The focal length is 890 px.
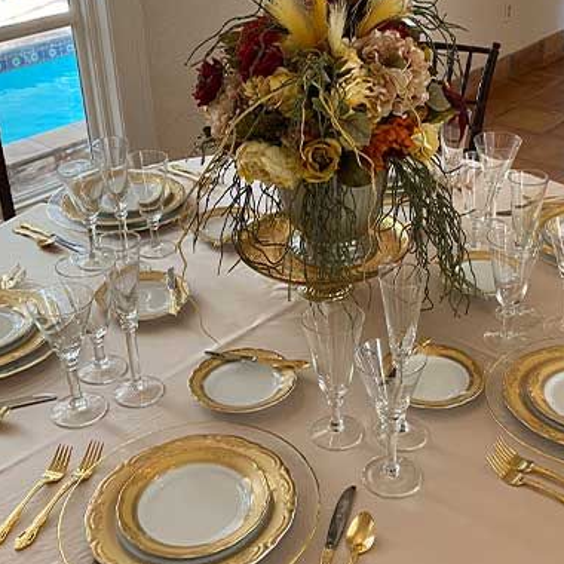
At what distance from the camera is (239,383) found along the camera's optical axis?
1300 millimetres

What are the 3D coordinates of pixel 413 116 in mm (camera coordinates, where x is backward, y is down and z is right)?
(-1246, -232, 185)

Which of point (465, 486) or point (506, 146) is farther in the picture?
point (506, 146)

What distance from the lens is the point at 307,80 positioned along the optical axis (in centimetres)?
117

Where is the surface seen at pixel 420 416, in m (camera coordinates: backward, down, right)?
(-1.22, 0.18, 0.19)

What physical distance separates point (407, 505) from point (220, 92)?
643 mm

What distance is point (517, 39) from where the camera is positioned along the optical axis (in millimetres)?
4575

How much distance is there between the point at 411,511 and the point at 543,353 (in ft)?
1.16

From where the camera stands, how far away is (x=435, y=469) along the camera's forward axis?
44.1 inches

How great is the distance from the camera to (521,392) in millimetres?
1219

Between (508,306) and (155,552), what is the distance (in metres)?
0.65

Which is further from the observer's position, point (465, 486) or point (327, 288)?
point (327, 288)

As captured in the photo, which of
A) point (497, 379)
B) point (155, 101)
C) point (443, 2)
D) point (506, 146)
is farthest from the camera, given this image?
point (443, 2)

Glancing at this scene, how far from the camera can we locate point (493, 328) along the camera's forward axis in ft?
4.56

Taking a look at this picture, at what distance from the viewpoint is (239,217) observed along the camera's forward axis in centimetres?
141

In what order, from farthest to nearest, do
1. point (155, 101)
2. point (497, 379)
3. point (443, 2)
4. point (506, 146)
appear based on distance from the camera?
1. point (443, 2)
2. point (155, 101)
3. point (506, 146)
4. point (497, 379)

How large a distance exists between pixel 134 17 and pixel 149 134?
1.29ft

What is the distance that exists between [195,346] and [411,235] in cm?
38

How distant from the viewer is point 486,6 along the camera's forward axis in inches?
169

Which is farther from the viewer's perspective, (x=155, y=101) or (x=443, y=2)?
(x=443, y=2)

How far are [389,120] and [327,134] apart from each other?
10 centimetres

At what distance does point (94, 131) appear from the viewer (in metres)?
2.94

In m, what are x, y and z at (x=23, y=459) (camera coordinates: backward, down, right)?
(-1.18, 0.23, -0.34)
